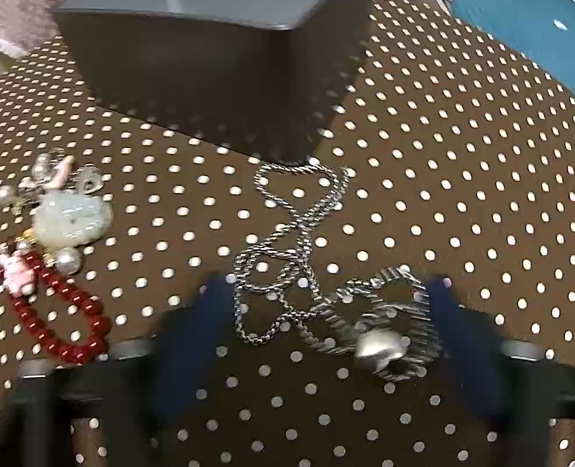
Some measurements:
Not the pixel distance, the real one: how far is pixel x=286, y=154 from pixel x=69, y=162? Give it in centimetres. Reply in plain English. Looks like 11.8 centimetres.
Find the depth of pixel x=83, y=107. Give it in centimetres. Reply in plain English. Its depth is about 19.2 centimetres.
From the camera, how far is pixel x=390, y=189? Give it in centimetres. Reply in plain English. 14.9 centimetres.
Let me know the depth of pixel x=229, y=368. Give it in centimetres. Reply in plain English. It's about 12.2 centimetres away.
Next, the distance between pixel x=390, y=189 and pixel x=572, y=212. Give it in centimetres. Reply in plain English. Around 9.4 centimetres.
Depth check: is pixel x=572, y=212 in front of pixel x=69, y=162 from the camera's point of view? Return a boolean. true
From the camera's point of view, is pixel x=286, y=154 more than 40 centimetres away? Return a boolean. false
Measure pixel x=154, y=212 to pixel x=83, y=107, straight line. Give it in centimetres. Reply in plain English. I get 10.5 centimetres.
